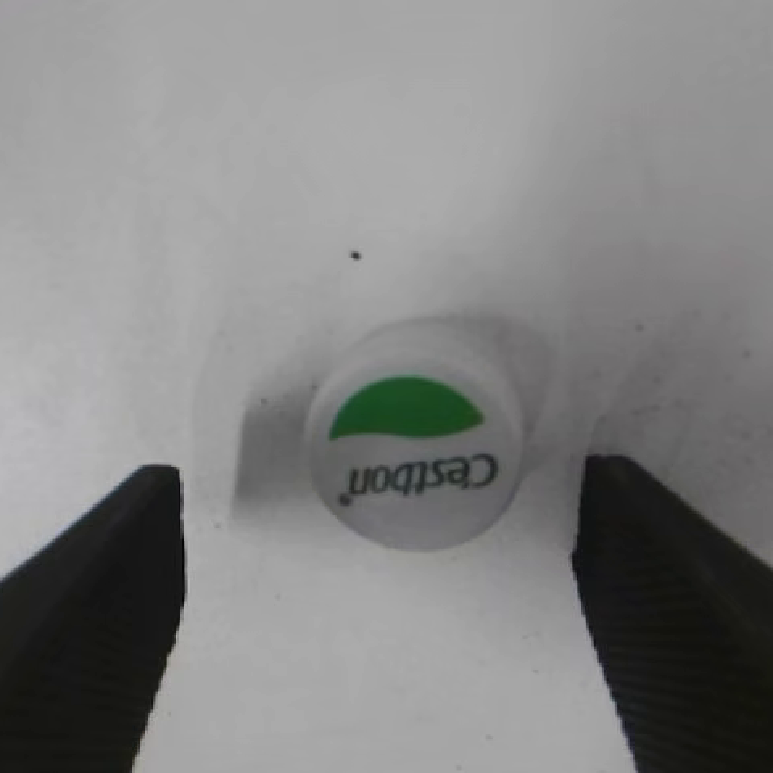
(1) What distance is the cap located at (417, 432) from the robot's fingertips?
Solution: about 1.9 centimeters
